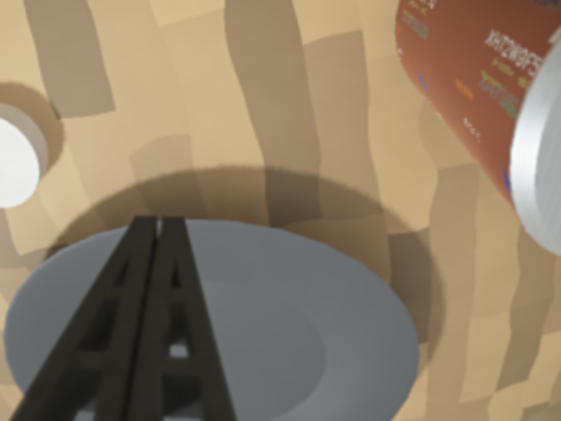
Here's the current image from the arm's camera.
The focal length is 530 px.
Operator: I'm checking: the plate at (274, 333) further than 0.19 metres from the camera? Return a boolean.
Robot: True
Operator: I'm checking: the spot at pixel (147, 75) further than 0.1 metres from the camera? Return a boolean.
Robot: True
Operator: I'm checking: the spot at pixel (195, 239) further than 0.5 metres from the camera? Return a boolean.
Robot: False
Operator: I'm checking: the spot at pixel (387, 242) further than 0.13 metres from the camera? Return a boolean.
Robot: True
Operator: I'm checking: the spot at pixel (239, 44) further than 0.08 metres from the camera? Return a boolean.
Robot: True
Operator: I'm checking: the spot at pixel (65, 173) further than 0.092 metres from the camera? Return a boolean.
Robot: True
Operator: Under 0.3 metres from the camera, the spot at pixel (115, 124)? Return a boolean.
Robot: True
